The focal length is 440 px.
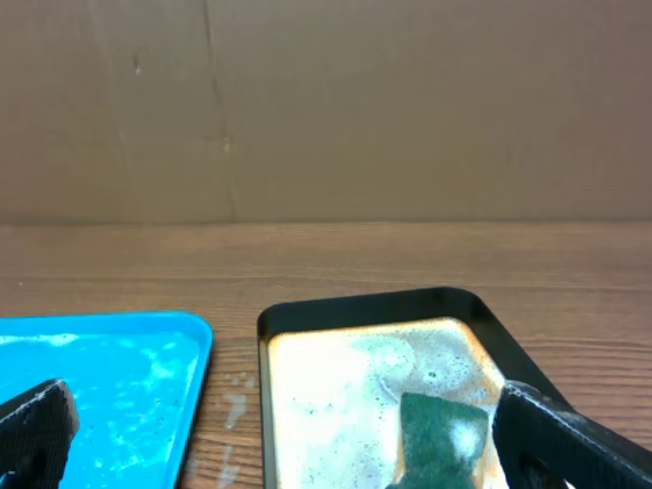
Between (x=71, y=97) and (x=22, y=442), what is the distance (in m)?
0.625

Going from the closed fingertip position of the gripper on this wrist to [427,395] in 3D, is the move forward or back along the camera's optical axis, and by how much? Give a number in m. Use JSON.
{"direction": "forward", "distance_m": 0.205}

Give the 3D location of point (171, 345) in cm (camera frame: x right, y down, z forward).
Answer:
(-14.1, 9.3, 39.2)

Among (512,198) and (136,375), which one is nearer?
(136,375)

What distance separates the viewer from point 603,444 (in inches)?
2.72

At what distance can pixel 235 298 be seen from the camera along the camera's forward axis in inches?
18.49

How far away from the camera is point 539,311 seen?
44.0 cm

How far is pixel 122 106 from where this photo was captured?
1.882 feet

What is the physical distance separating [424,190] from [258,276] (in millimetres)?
259

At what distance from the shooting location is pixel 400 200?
62.2 centimetres

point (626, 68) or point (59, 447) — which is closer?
point (59, 447)

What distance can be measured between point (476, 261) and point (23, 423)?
0.511 metres

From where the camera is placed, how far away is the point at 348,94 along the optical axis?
55.7cm

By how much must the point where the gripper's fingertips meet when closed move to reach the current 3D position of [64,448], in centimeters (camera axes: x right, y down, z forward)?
(-4.6, 1.0, -0.5)

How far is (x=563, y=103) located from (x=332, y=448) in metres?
0.491

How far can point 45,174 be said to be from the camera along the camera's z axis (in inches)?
24.68

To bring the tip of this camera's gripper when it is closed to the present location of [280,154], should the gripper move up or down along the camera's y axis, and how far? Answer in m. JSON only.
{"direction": "up", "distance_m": 0.157}

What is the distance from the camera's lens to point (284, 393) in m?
0.327

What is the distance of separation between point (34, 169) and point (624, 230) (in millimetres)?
824

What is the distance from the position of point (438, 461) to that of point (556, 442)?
200mm

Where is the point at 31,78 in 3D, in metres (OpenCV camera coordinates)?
(-0.401, -0.228, 0.560)

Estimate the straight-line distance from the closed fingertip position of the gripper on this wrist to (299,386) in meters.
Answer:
0.250

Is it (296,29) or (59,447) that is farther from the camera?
(296,29)

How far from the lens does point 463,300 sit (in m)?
0.394

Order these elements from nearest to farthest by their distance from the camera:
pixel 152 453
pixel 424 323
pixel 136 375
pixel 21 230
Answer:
pixel 152 453 → pixel 136 375 → pixel 424 323 → pixel 21 230

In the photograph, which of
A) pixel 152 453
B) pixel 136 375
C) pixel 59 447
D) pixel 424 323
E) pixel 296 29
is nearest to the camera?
pixel 59 447

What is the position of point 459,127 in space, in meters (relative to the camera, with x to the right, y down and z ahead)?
(0.167, -0.148, 0.572)
